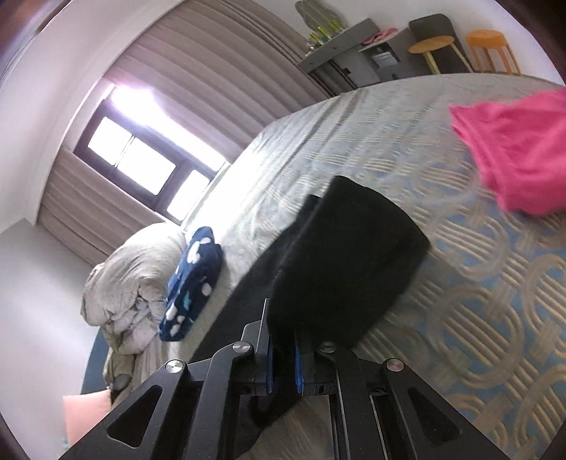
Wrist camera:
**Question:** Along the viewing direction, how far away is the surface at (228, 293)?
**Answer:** about 0.454 meters

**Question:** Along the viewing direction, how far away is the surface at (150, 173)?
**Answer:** about 1.956 meters

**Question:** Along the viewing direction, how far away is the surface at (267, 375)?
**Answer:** about 0.065 meters

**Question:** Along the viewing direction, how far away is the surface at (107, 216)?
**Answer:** about 1.736 meters

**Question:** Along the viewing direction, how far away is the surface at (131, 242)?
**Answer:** about 0.908 meters

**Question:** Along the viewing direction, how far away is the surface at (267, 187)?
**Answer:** about 0.599 meters

